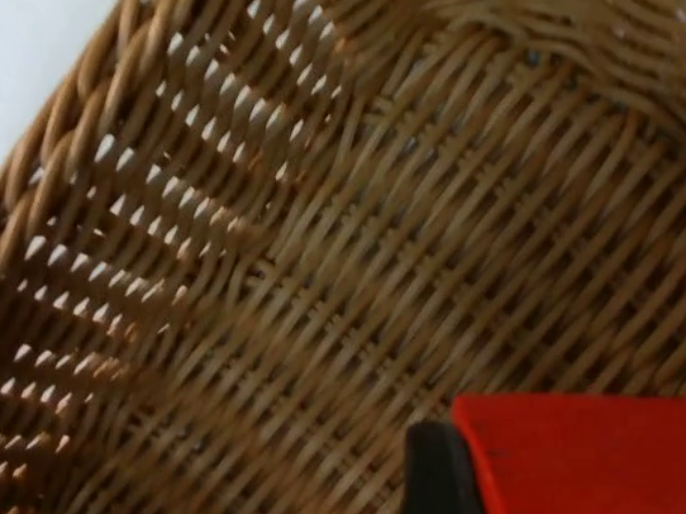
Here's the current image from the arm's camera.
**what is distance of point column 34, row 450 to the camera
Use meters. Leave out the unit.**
0.18

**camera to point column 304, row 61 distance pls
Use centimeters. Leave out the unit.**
17

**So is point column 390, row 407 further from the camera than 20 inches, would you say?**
Nope

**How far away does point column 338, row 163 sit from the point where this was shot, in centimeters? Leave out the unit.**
19

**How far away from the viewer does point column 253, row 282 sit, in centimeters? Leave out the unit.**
19

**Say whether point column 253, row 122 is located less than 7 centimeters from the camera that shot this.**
Nope

